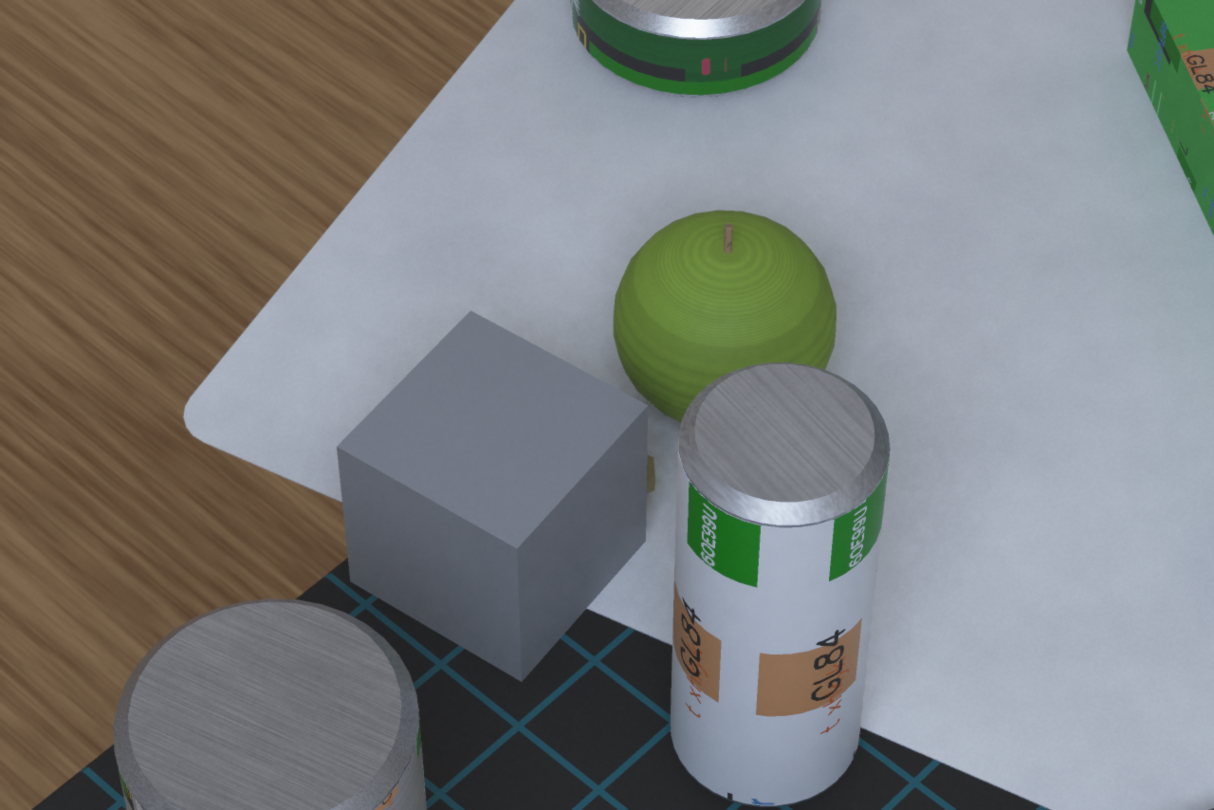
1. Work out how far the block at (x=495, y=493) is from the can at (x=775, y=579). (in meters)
0.107
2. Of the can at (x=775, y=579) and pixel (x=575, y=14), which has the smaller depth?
can at (x=775, y=579)
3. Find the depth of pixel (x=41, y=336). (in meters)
2.012
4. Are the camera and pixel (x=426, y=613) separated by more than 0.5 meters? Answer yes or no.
yes
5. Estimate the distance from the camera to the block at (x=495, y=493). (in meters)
0.871
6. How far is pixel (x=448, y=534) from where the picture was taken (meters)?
0.876
